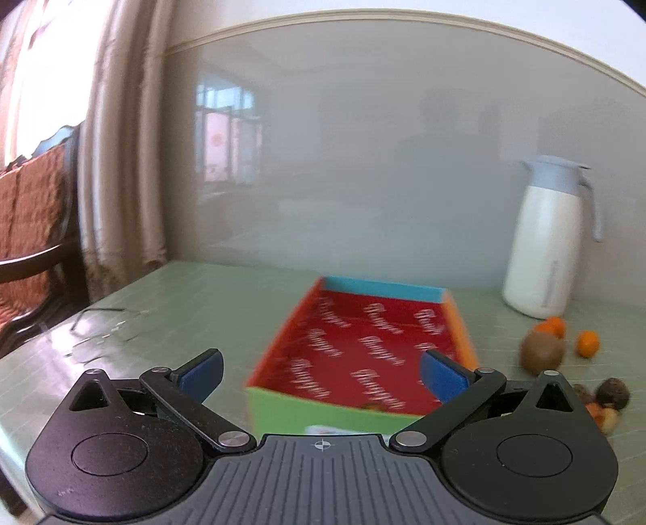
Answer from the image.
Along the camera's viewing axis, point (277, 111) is 536 millimeters out.
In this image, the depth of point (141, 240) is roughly 617 millimeters.
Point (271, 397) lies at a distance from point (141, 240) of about 609 millimeters.
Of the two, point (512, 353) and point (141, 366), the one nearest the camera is point (141, 366).
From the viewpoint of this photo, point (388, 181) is 533 millimeters away.
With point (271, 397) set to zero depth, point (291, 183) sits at 392 millimeters.
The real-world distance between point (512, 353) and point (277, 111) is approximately 587 millimeters.
